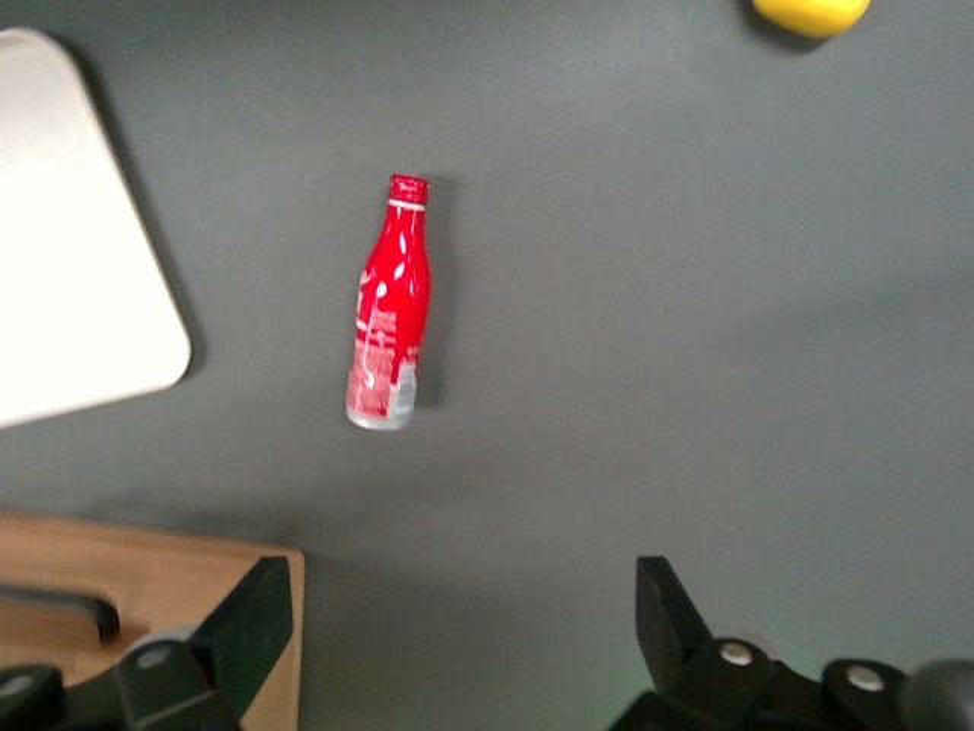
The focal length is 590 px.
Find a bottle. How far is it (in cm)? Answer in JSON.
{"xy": [393, 282], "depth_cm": 41.4}
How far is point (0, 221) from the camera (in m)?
0.445
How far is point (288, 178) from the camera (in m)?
0.437
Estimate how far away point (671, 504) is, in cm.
52.0
